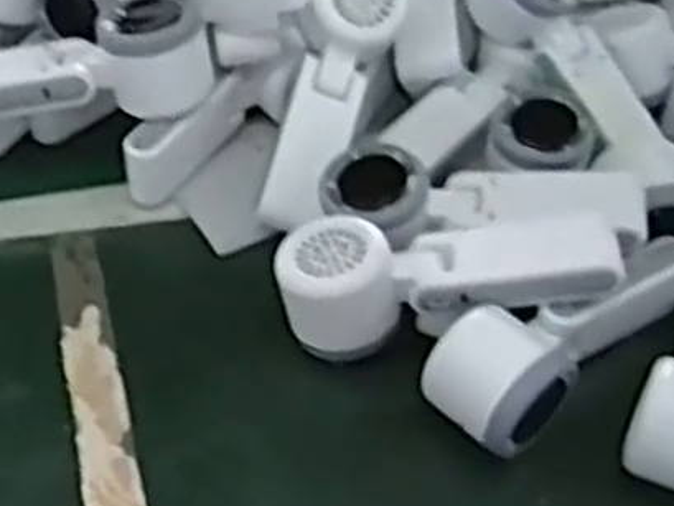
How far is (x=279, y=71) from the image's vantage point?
68.8cm

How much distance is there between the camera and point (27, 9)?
686mm

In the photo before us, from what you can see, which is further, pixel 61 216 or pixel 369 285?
pixel 61 216

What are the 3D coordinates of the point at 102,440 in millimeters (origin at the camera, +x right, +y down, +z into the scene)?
(-113, 91, 540)

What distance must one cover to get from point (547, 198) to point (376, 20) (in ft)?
0.479

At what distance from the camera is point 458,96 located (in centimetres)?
69.7

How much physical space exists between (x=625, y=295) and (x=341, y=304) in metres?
0.146

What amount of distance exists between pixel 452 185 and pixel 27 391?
0.246m

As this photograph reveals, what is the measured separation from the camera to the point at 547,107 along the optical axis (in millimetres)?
654

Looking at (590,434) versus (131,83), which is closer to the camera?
(590,434)

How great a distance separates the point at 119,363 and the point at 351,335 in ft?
0.395

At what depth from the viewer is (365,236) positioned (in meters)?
0.567

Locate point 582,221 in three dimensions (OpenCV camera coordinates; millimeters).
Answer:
(123, -16, 576)

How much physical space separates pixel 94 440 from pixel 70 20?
0.264 metres

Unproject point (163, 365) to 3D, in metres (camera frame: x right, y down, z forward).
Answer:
(-0.090, 0.058, 0.583)

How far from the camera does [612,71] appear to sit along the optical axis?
68.6 centimetres

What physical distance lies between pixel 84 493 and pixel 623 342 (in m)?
0.286

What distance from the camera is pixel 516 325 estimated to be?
21.26 inches

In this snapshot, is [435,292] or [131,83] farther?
[131,83]

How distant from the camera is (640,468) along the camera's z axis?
52.8 cm

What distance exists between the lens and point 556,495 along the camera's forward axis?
1.807 ft
